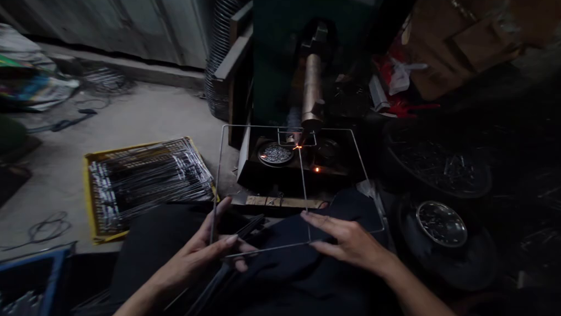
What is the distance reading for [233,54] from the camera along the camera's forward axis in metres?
0.394

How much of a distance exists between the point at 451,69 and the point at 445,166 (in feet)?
2.202

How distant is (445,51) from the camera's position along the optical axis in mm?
652

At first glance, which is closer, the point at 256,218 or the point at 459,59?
the point at 256,218

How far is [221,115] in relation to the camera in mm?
1211

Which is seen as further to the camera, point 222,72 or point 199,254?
point 222,72

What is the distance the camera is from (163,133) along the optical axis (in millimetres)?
1280

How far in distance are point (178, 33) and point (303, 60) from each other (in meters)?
1.096

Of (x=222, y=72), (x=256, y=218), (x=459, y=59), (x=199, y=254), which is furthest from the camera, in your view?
(x=459, y=59)

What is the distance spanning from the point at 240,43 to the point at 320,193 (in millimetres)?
1007

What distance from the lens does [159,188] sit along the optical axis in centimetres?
103.4

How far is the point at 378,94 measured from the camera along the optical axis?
1.282ft

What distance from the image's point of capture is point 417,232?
23.90 inches

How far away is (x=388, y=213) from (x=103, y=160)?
47.93 inches

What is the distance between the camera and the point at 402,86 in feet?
1.863

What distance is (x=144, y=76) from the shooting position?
1296mm

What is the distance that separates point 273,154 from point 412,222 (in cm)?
70.4

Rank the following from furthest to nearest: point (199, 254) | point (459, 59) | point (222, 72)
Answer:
point (459, 59), point (222, 72), point (199, 254)

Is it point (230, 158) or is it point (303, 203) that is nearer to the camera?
point (303, 203)

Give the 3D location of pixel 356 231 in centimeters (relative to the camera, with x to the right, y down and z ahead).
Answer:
(12.8, 16.1, 28.4)

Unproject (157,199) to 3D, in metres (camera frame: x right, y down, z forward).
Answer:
(-0.445, 0.200, 0.757)

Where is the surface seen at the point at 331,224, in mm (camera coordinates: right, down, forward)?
(88, 149, 296)

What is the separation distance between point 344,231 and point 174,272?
24.7 centimetres
